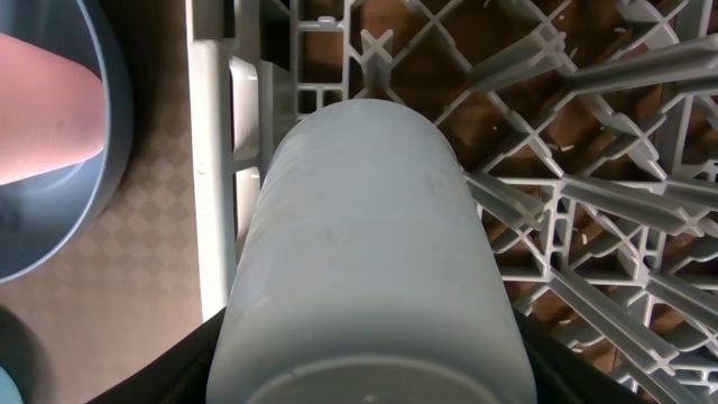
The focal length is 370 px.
| remaining stroke from the jaw tips to the light-blue bowl located at x=53, y=202 | 5 in |
| gripper centering move for the pale-pink cup located at x=51, y=89 | 5 in to the left and 2 in up |
| the pale-pink cup located at x=51, y=89 distance from viewpoint | 6 in |
| sideways offset of the light-blue bowl located at x=53, y=202 from fingertips | 7 in to the left |
